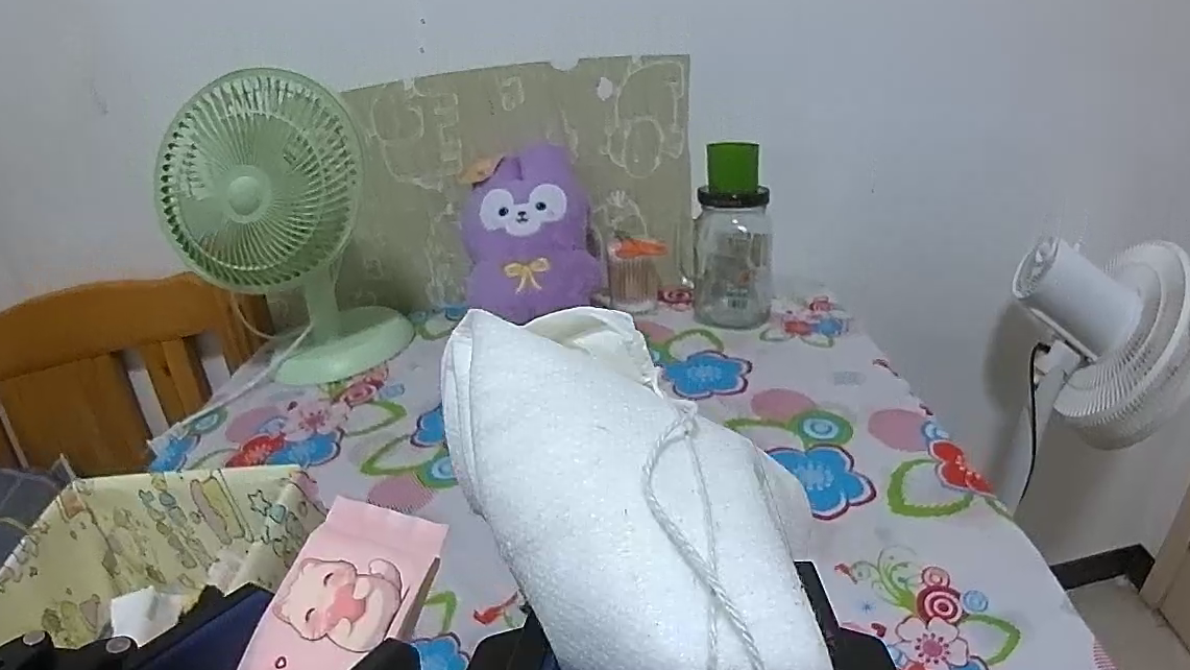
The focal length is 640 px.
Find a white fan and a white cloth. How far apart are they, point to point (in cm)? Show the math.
White fan: pixel (1133, 347), depth ≈ 62.5 cm
White cloth: pixel (554, 407), depth ≈ 9.8 cm
Offset in the image plane ≈ 56.7 cm
Depth offset = 62.5 - 9.8 = 52.7 cm
Total distance = √(offset in the image plane² + depth offset²) = √(56.7² + 52.7²) = 77.4 cm
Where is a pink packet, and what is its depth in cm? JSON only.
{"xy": [357, 587], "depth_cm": 14.2}
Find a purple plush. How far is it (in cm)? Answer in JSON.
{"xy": [525, 219], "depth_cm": 61.5}
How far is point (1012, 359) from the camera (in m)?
0.873
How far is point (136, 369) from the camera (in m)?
0.699
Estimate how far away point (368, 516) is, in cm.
15.9
